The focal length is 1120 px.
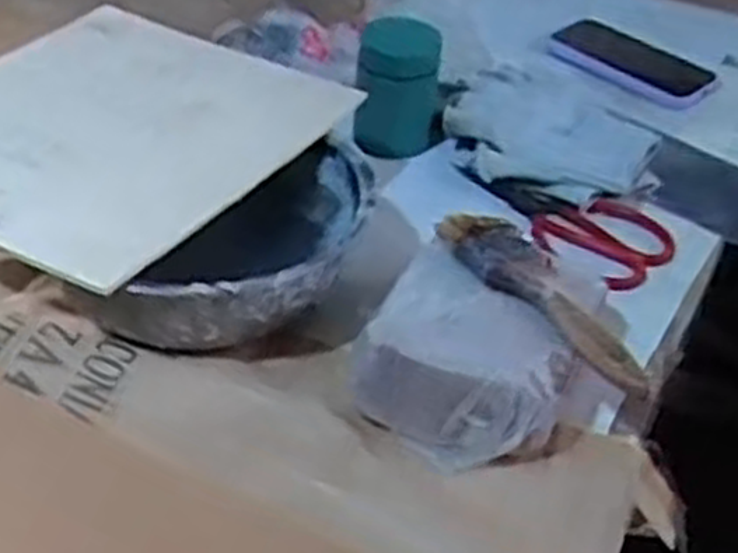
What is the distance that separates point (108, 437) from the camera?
1.934ft

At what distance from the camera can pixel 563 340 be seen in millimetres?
613

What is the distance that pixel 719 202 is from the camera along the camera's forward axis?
0.83m

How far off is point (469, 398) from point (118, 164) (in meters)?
0.29

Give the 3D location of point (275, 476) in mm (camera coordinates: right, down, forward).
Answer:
(-51, 109, 610)

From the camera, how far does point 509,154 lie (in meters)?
0.85

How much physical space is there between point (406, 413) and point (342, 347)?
9.6 centimetres

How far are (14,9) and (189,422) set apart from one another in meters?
0.65

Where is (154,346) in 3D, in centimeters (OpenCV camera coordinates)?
(-12.9, 4.2, 67.2)

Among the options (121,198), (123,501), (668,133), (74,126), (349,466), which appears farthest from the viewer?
(668,133)

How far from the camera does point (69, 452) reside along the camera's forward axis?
580mm

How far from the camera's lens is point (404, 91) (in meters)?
0.86

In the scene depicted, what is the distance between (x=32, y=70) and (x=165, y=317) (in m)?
0.26

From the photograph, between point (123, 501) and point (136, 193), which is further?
point (136, 193)

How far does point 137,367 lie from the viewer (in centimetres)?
66.6

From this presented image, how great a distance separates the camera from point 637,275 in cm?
77.3

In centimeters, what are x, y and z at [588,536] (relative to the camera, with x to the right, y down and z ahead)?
(11.6, 13.7, 58.9)

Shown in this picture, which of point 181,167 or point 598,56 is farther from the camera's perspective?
point 598,56

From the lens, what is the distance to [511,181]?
0.84m

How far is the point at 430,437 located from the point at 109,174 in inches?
10.62

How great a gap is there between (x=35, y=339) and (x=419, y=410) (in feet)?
0.80

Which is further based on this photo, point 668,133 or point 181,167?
point 668,133

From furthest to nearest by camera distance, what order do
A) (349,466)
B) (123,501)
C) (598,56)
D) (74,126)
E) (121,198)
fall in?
(598,56), (74,126), (121,198), (349,466), (123,501)
